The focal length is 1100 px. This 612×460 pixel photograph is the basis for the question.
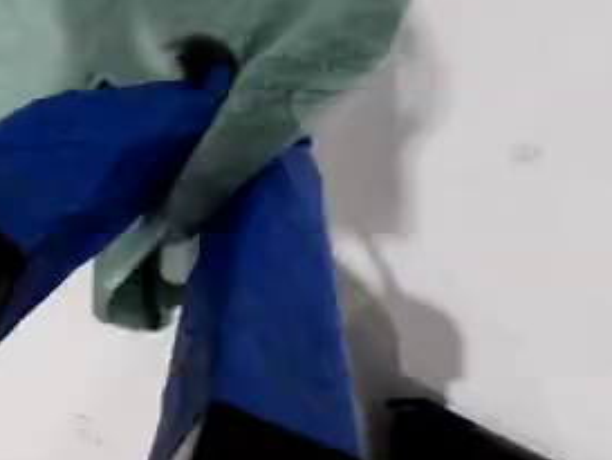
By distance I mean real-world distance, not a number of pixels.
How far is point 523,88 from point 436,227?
48mm

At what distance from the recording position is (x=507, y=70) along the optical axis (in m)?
0.235

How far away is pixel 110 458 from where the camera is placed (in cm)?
39.8

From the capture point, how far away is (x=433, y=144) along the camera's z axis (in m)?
0.255

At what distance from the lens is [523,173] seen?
0.838 feet

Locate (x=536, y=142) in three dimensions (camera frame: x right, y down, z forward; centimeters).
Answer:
(5.1, -2.0, 24.8)

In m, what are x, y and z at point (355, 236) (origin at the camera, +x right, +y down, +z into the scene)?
(0.012, 0.002, 0.279)

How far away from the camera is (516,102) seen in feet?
0.789

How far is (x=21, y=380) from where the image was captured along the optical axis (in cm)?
37.8

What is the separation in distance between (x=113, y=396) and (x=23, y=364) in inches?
1.27

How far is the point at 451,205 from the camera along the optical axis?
0.875 feet

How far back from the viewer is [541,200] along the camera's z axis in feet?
0.854

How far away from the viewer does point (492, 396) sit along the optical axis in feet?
1.003

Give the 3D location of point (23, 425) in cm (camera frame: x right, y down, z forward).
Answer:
(-10.2, 7.0, 39.5)
